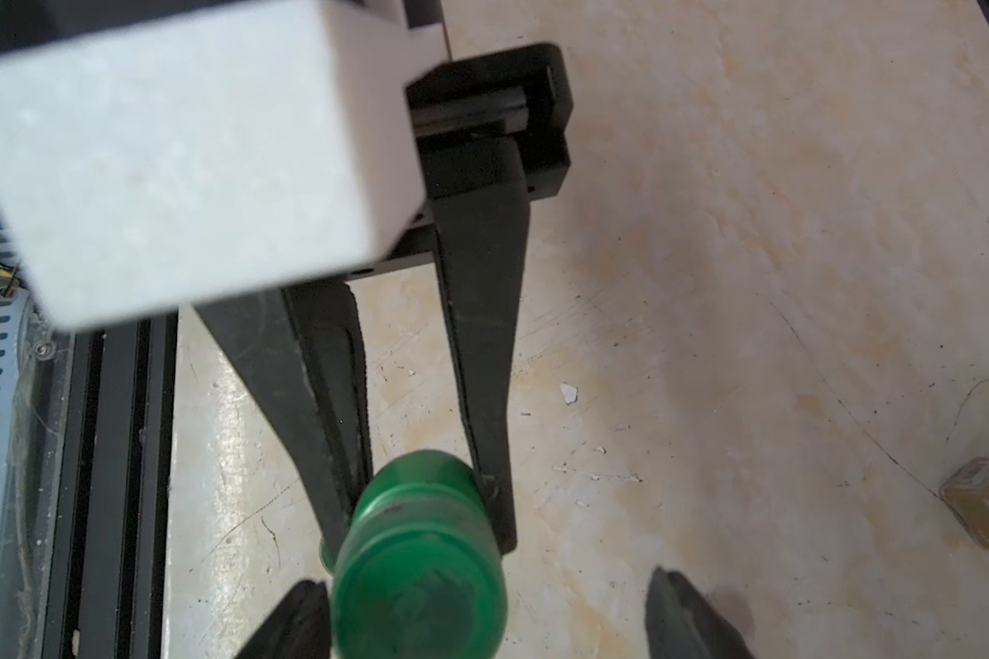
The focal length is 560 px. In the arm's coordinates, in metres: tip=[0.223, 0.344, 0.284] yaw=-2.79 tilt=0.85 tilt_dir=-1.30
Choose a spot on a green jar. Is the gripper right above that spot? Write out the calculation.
Green jar: pixel (420, 583)
Spot straight below the gripper: (485, 602)
Gap right in the picture: about -0.012 m
Gap up in the picture: about 0.003 m
Picture right, in the arm's axes = (cos(yaw), sin(yaw)) = (cos(-2.79), sin(-2.79)) = (-0.939, -0.344)
Picture up, in the arm's axes = (-sin(yaw), cos(yaw)) = (0.344, -0.939)
Move = gap right * picture right + gap up * picture up = -0.012 * (-0.939, -0.344) + 0.003 * (0.344, -0.939) = (0.012, 0.001) m
Target = tip + move = (0.223, 0.344) + (0.012, 0.001) = (0.235, 0.345) m
Distance to move = sqrt(0.012^2 + 0.001^2) = 0.012 m
Lined up (within 0.02 m)? 0.012 < 0.02, so yes
